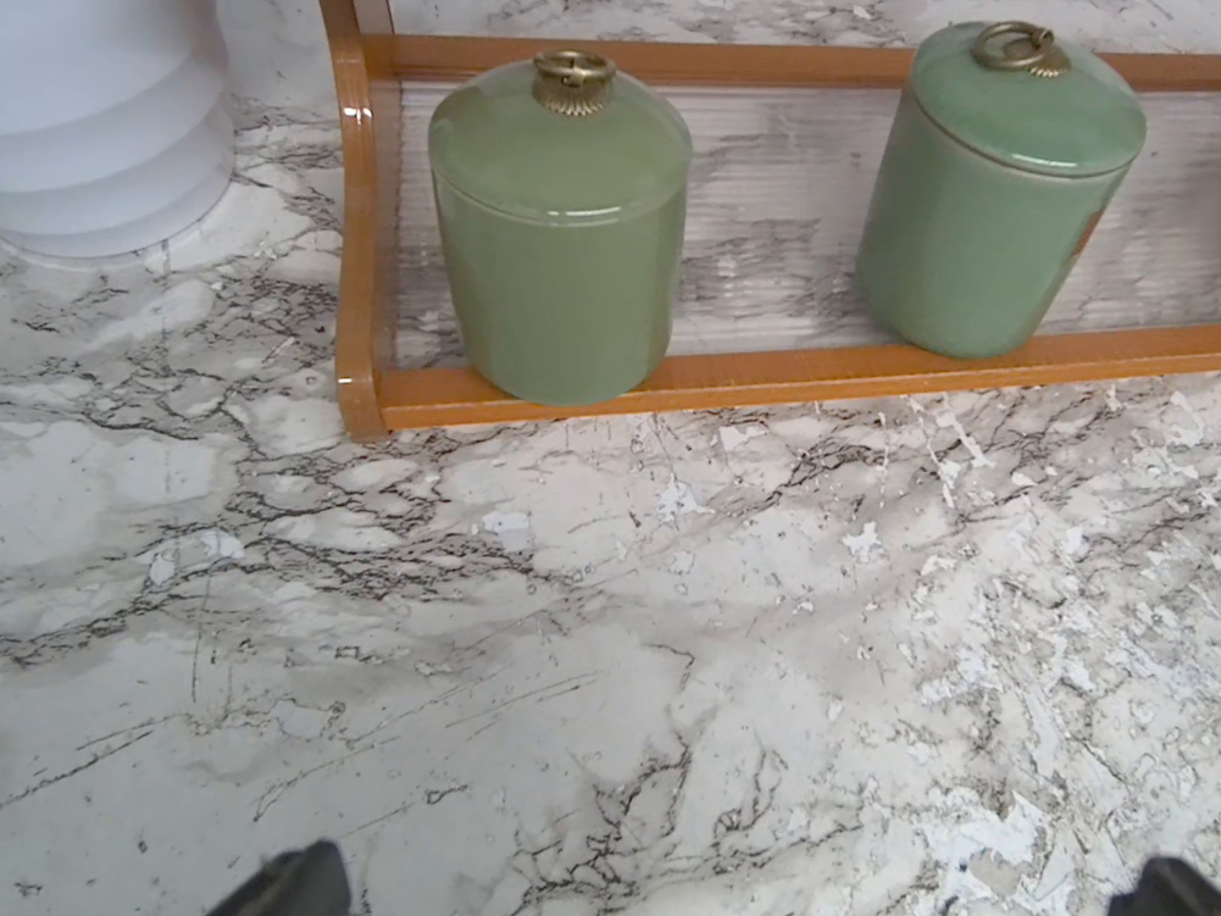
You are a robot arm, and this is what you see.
Mirror this picture across its horizontal midline: is the flower pot at (31, 75) now left or right of centre? left
After a left-right mirror of this image, would the part of the flower pot at (31, 75) sit in the right or left half? right
Which piece, left or right, would the sage green canister at (1022, 125) land in if the picture were sliced top to bottom at a point between the sage green canister at (1022, 125) and the end green canister at (559, 145)? right
To place a cup beside the end green canister at (559, 145) on the side away from the sage green canister at (1022, 125), should it go right or left of the end green canister at (559, 145) in the image? left
